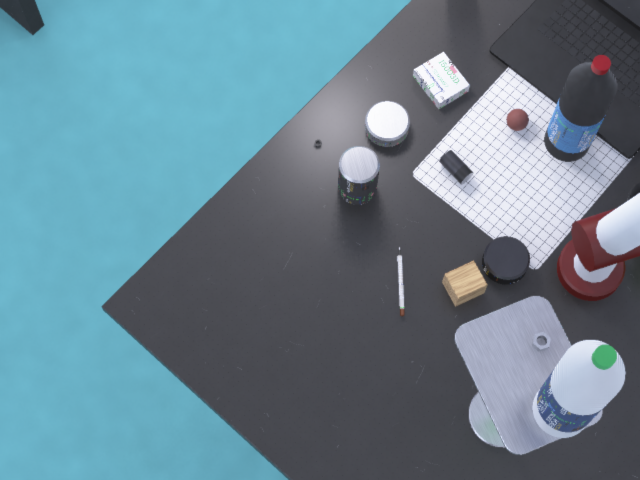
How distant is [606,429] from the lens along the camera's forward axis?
87.83 inches

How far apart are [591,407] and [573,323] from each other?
576 millimetres

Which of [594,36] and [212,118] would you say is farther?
[212,118]

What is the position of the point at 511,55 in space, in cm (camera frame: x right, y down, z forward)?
(37.5, -36.1, 247.8)

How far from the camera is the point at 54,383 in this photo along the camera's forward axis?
3084 millimetres

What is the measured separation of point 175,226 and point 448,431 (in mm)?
1224

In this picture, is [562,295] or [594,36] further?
[594,36]

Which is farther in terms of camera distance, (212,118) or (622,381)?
(212,118)

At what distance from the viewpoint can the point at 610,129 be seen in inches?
95.38

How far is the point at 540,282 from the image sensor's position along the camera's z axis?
7.632ft

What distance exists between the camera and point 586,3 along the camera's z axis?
2.520 meters

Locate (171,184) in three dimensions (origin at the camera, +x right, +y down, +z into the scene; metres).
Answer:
(-0.384, -0.143, 3.271)

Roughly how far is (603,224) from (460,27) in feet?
1.996

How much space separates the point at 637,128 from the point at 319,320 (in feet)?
2.358

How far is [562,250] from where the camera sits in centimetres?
231.5

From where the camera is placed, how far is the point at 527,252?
2.309 metres

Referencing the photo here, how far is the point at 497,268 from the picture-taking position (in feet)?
7.537
